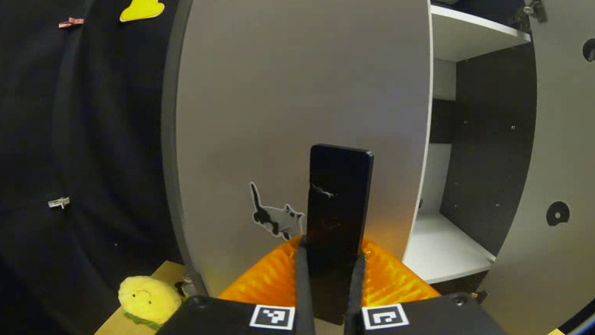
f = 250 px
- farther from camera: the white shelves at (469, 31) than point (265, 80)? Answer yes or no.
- Yes
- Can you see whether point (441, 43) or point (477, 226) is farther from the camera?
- In terms of distance to the camera, between point (441, 43) and point (477, 226) the larger belongs to point (477, 226).
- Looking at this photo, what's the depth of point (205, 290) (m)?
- Along the camera's viewing axis, point (205, 290) is 0.342 m out.
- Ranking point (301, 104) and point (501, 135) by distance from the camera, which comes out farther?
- Between point (501, 135) and point (301, 104), the one that lies farther from the camera is point (501, 135).
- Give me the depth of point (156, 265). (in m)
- From the viewpoint of this photo, point (156, 265) is 0.805 m away.
